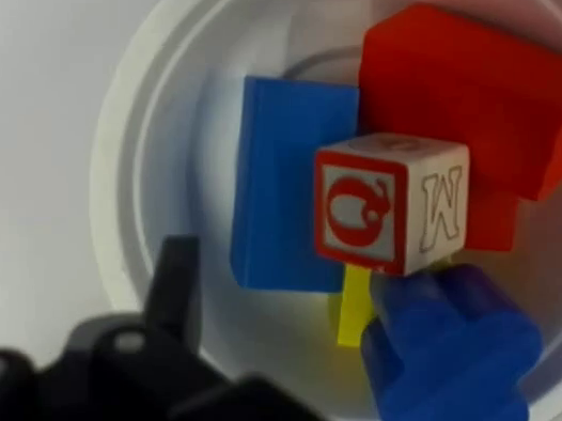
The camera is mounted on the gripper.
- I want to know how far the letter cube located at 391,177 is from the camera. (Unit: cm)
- It's 20.1 cm away.
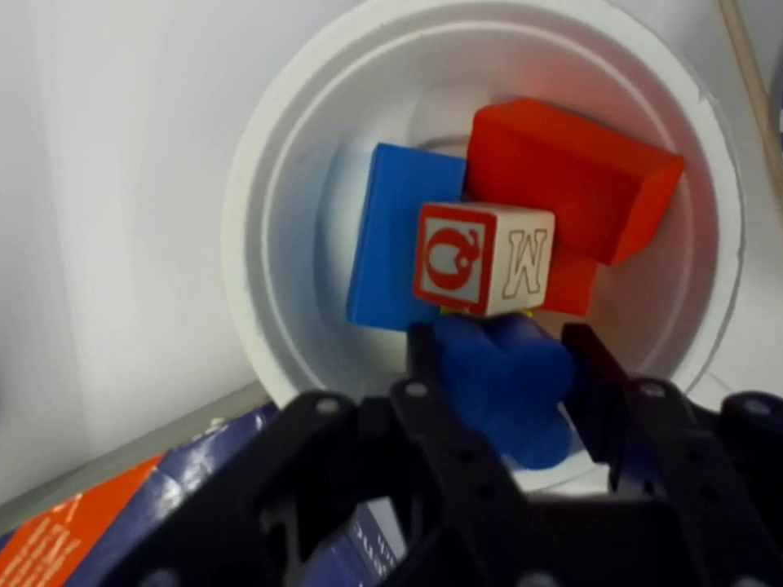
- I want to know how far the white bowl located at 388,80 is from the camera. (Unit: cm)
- It's 20.3 cm away.
